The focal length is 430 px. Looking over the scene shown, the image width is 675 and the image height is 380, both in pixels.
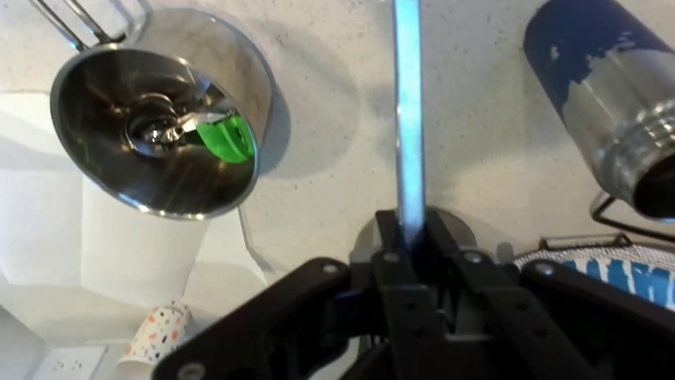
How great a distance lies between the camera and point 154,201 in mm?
409

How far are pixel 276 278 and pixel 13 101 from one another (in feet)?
1.28

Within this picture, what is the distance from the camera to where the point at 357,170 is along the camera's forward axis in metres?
0.49

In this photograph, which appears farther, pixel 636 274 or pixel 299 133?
pixel 636 274

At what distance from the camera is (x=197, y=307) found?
71.0 cm

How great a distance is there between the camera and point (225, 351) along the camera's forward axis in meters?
0.09

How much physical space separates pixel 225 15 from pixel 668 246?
22.73 inches

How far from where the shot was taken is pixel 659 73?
24.4cm

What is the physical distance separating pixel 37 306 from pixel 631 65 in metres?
0.91

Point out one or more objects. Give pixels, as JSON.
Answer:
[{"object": "bright handle", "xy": [410, 118]}]

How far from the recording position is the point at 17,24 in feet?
1.32

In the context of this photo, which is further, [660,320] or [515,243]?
[515,243]

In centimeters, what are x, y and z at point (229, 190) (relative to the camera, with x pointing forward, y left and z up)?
(40.6, 10.3, 0.0)

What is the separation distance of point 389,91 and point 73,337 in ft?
2.58

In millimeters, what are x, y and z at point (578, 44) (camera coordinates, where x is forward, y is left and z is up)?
(297, -165, 100)

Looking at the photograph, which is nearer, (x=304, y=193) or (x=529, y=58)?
(x=529, y=58)

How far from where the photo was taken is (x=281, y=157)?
48.9cm

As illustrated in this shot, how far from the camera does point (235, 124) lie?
0.41m
